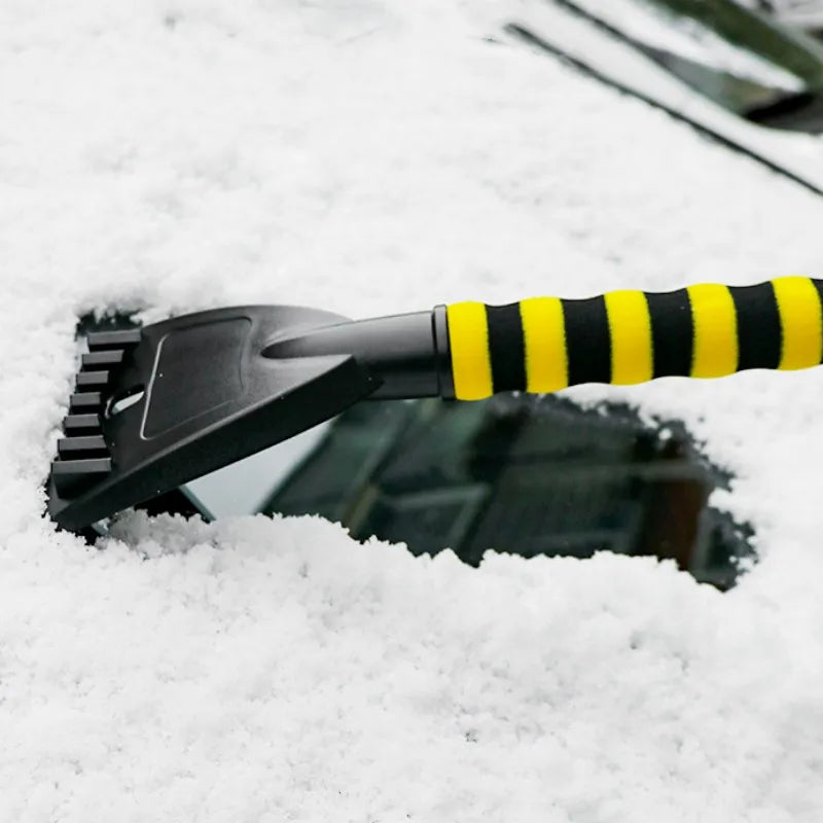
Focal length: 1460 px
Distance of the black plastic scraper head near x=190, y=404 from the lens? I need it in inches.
20.2in, roughly.
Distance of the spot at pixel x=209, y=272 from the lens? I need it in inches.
23.7in, roughly.
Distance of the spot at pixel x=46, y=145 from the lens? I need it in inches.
26.0in, roughly.
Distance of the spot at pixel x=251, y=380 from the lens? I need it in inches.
20.0in, roughly.
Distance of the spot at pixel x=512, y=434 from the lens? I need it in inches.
22.8in, roughly.
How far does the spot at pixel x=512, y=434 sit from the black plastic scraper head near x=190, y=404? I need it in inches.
Best guess: 5.3in.
